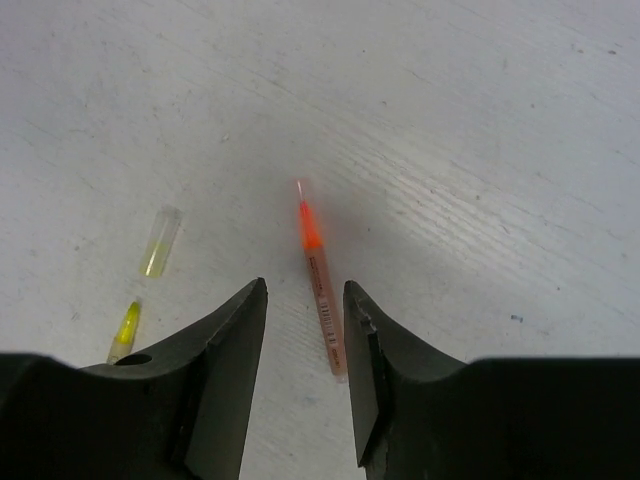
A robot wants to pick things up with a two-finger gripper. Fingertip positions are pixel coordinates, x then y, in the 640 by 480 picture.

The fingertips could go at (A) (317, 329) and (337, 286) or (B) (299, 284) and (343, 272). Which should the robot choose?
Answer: B

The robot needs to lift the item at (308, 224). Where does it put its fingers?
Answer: [[296, 296], [352, 284]]

